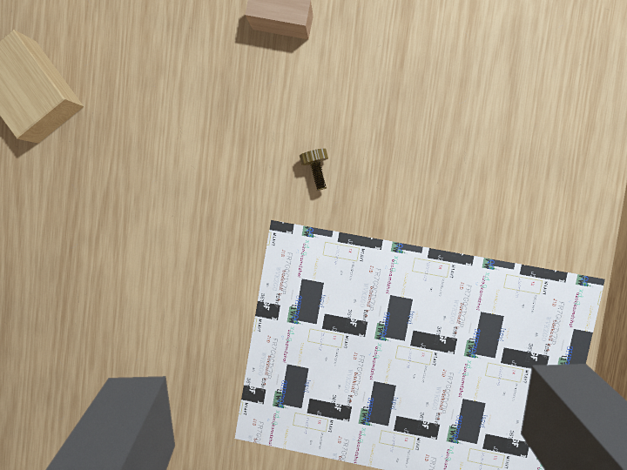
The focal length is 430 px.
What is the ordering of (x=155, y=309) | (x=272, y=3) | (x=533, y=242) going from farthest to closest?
(x=155, y=309), (x=533, y=242), (x=272, y=3)

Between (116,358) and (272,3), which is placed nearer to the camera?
(272,3)

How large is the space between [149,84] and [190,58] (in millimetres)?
44

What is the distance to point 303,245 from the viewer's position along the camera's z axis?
0.387 m

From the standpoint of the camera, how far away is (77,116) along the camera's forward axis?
394 millimetres

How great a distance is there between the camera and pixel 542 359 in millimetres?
378

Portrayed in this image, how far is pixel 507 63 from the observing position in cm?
36.4

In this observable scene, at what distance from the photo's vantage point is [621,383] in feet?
3.578

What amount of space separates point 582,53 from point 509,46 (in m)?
0.061

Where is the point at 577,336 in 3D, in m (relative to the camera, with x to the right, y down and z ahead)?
(0.232, 0.089, 0.374)

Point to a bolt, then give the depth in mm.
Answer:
(315,164), 366 mm

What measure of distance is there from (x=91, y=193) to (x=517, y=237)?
38.9 centimetres

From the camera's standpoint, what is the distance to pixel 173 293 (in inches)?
15.68

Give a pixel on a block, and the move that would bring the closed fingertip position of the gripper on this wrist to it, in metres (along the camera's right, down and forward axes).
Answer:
(280, 16), offset (-0.035, -0.215, 0.253)

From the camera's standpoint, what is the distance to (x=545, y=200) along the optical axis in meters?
0.369

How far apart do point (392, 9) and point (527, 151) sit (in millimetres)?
170

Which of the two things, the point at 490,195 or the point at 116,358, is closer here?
the point at 490,195

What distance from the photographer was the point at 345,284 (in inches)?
15.20

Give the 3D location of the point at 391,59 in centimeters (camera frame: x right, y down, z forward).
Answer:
(6.8, -15.3, 37.1)
